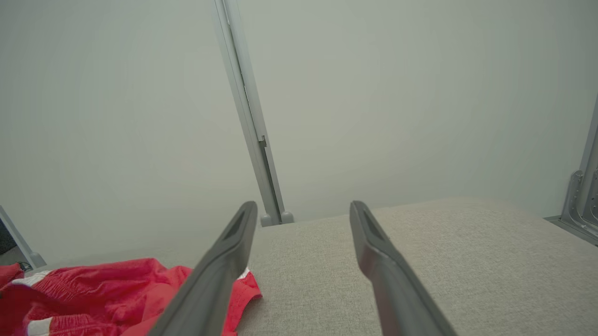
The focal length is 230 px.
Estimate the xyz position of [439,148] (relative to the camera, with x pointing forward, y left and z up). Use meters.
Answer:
(0.674, -0.412, 0.112)

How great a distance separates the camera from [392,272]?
0.231 ft

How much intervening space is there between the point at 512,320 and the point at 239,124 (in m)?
0.676

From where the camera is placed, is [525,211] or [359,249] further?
[525,211]

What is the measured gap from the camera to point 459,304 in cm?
21.9

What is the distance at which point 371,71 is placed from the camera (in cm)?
61.2

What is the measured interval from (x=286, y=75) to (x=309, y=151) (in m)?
0.221

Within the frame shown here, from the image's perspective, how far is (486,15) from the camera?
54.9 cm

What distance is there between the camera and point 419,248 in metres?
0.310

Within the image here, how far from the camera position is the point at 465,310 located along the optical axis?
0.214 metres

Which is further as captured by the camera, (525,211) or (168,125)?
(168,125)

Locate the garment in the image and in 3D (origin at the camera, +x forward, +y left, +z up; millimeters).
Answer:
(112, 294), at (278, 234, -135)

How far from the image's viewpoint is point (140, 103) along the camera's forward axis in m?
0.654

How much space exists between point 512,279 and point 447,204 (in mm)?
202

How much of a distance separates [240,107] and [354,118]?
32.9 cm

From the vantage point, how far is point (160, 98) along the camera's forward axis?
650mm

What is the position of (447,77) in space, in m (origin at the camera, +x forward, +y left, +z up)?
(0.605, -0.393, 0.293)

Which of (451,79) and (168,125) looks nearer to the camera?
(451,79)
